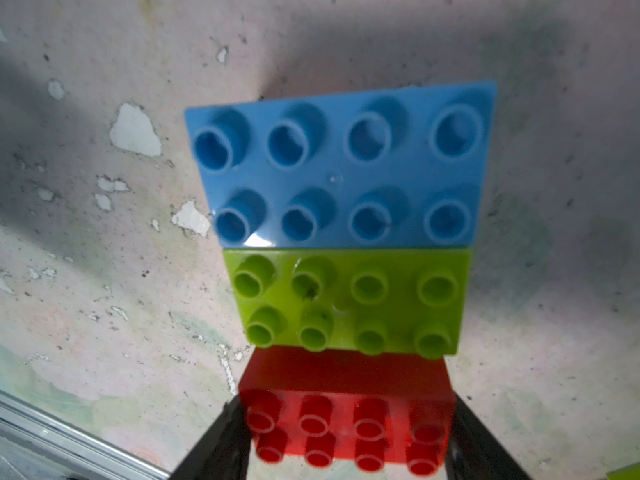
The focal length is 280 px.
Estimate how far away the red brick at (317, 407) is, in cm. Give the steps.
Actual span ≈ 6.1 cm
Edges: (243, 402), (452, 418)
Apparent span = √((452 - 243)² + (418 - 402)²) = 210 px
Depth = focal length × actual span / apparent span = 280 × 6.1 / 210 = 8.1 cm
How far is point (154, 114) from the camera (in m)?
0.103
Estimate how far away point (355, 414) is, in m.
0.078
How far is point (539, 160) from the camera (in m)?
0.088
